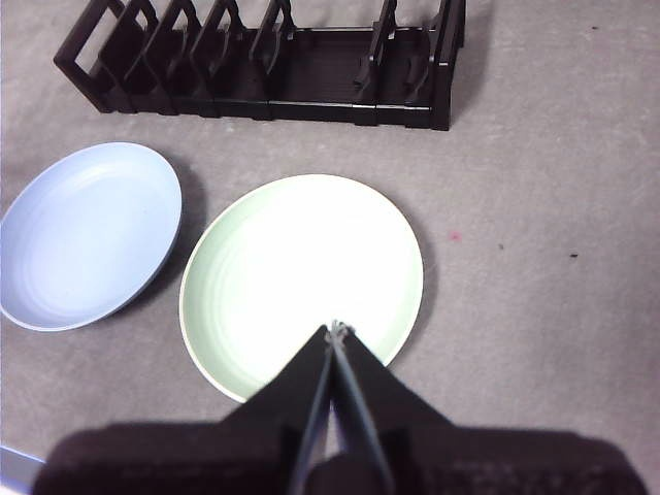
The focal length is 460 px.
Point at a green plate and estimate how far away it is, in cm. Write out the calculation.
Pixel: (300, 272)
Endpoints: (180, 311), (418, 249)
Apparent size = sqrt((418 - 180)^2 + (311 - 249)^2) = 246 px
True size: about 20.4 cm
Depth = focal length * true size / apparent size = 460 * 20.4 / 246 = 38.1 cm
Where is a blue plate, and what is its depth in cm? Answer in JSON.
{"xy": [88, 232], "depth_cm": 46.5}
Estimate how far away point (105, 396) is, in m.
0.387
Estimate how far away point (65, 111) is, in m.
0.559
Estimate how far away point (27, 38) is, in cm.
64.4
